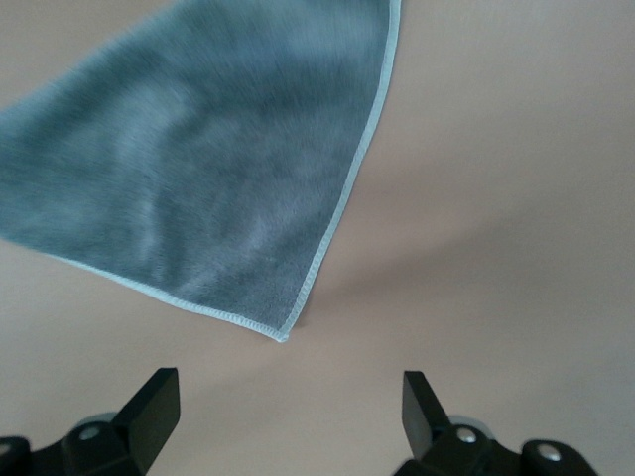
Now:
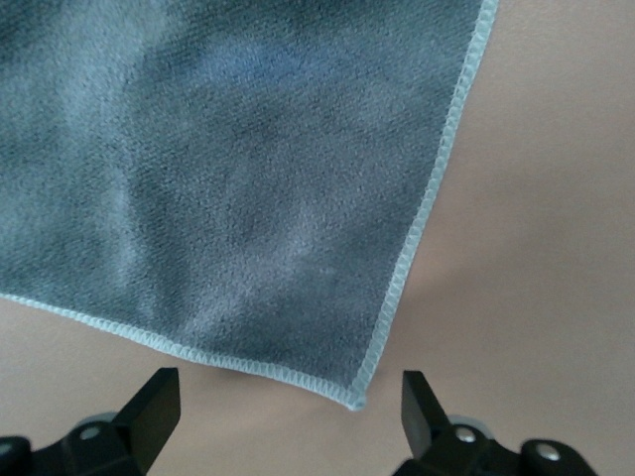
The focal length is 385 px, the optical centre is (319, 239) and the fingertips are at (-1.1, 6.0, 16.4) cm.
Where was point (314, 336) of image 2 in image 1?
[261, 298]
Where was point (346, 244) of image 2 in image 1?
[283, 244]
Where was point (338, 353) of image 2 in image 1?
[275, 310]
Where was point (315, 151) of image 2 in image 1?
[268, 187]
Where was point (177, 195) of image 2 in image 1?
[183, 208]
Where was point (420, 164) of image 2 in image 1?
[330, 200]
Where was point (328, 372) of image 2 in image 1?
[268, 321]
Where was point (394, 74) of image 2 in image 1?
[318, 146]
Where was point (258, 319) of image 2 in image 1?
[227, 285]
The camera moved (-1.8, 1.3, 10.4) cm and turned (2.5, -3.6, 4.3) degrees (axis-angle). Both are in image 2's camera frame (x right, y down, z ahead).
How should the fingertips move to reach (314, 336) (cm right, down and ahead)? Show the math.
Same point in image 1: (261, 298)
Lens distortion: small
Without the rotation = (261, 298) rotated by (-2.5, 3.6, -4.3) degrees = (290, 318)
Shift in x = 290 - 314 = -24 px
Pixels from centre = 290 - 319 = -29 px
Depth = (focal length · move right - pixels from centre · move ahead) / shift = (385 · (-1.8) - (-29) · 10.4) / (-24) = (-693 - (-301.6)) / (-24) = -391.4 / (-24) = 16.3 cm
Right of the camera = (x - centre x) · depth / focal length = (314 - 319) · 16.3 / 385 = -0.2 cm
Down from the camera = (y - centre y) · depth / focal length = (336 - 239) · 16.3 / 385 = 4.1 cm
From the fingertips = (right, down, depth) - fingertips = (-0.2, 4.1, 16.3) - (-1.1, 6.0, 16.4) = (0.9, -1.9, -0.1) cm
Is that point where the fingertips would close? no
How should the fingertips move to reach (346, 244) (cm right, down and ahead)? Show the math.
Same point in image 1: (283, 244)
Lens distortion: small
Without the rotation = (283, 244) rotated by (-2.5, 3.6, -4.3) degrees = (308, 263)
Shift in x = 308 - 346 = -38 px
Pixels from centre = 308 - 319 = -11 px
Depth = (focal length · move right - pixels from centre · move ahead) / shift = (385 · (-1.8) - (-11) · 10.4) / (-38) = (-693 - (-114.4)) / (-38) = -578.6 / (-38) = 15.2 cm
Right of the camera = (x - centre x) · depth / focal length = (346 - 319) · 15.2 / 385 = 1.1 cm
Down from the camera = (y - centre y) · depth / focal length = (244 - 239) · 15.2 / 385 = 0.2 cm
From the fingertips = (right, down, depth) - fingertips = (1.1, 0.2, 15.2) - (-1.1, 6.0, 16.4) = (2.2, -5.8, -1.2) cm
Is that point where the fingertips would close? no
